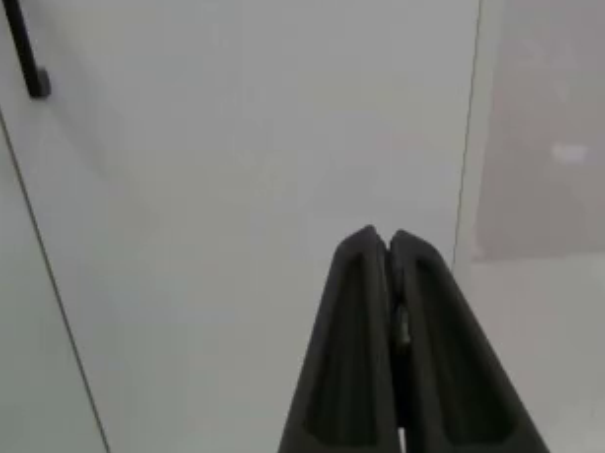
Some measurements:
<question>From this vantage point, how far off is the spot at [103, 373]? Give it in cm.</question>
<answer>69.4 centimeters</answer>
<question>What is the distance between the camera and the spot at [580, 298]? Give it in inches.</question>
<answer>43.3 inches</answer>
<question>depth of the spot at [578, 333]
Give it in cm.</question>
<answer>103.3 centimeters</answer>
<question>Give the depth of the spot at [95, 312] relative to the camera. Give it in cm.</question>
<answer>64.9 centimeters</answer>
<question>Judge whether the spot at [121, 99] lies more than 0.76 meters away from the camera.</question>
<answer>No</answer>
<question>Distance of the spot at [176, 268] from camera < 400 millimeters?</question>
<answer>No</answer>
